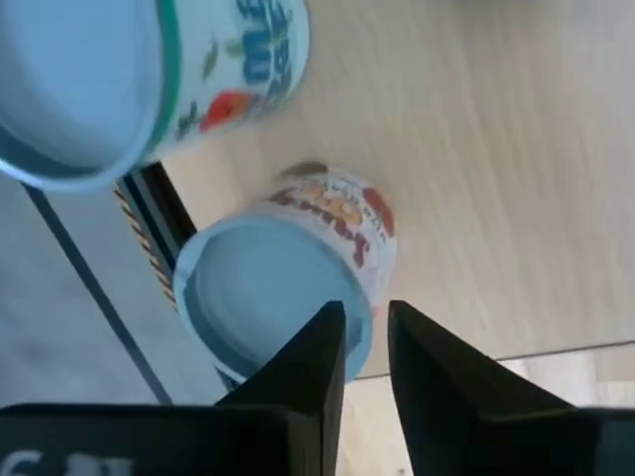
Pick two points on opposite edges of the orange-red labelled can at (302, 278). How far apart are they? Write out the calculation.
Physical size ≈ 6.2 cm
Endpoints: (185, 246), (380, 300)
Size in pixels = √((380 - 185)² + (300 - 246)²) = 202 px
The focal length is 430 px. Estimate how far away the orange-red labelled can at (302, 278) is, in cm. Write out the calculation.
Depth = focal length · physical size / size in pixels = 430 · 6.2 / 202 = 13.2 cm
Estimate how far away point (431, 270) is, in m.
0.171
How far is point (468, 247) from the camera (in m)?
0.162
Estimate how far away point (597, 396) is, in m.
0.197
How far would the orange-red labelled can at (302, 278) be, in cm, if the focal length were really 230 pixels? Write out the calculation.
Depth = focal length · physical size / size in pixels = 230 · 6.2 / 202 = 7.1 cm
